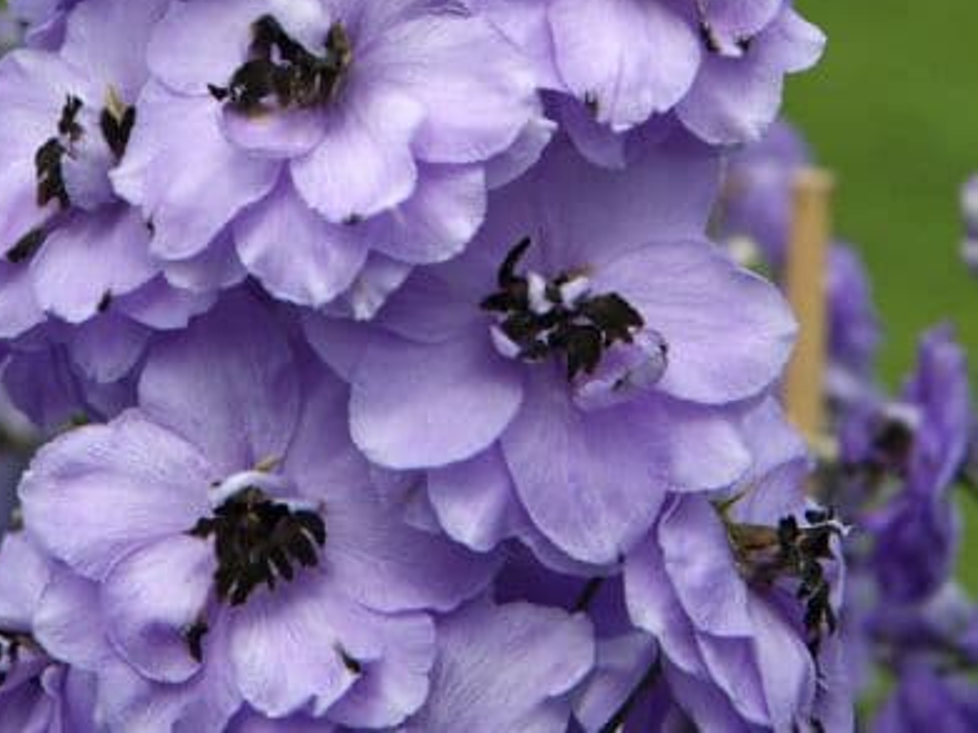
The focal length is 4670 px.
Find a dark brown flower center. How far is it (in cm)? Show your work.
Position in the image: (66, 151)
Endpoints: (8, 256), (113, 91)
Span in the image = √((113 − 8)² + (256 − 91)²) = 196 px
Actual span ≈ 2.4 cm
Depth = focal length × actual span / span in the image = 4670 × 2.4 / 196 = 57.2 cm
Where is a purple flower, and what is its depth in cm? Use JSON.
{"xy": [58, 208], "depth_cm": 58.4}
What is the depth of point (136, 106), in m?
0.575
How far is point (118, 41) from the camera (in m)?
0.585
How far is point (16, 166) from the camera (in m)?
0.591
